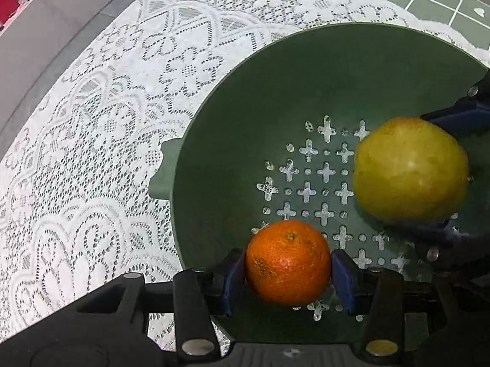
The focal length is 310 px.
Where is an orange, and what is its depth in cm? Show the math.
Position in the image: (288, 255)
Edges: (287, 220), (287, 305)
Apparent size = 305 − 220 = 85 px
True size ≈ 4.2 cm
Depth = focal length × true size / apparent size = 310 × 4.2 / 85 = 15.3 cm
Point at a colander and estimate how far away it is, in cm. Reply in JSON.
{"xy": [267, 149], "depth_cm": 21.9}
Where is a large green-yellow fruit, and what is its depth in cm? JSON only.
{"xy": [411, 168], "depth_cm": 15.2}
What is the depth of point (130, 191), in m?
0.24
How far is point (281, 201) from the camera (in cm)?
22.3
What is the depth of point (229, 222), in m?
0.19
